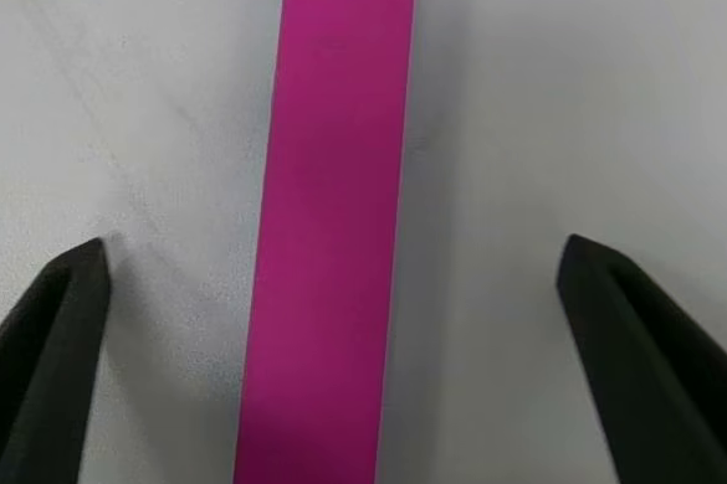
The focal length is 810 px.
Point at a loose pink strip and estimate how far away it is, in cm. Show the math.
Pixel: (331, 219)
Endpoints: (258, 230), (395, 243)
Size in pixels = √((395 − 258)² + (243 − 230)²) = 138 px
Actual size ≈ 1.9 cm
Depth = focal length × actual size ÷ size in pixels = 810 × 1.9 ÷ 138 = 11.2 cm
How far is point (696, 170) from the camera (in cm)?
13.3
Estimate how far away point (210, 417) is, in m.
0.127
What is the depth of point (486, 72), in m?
0.135
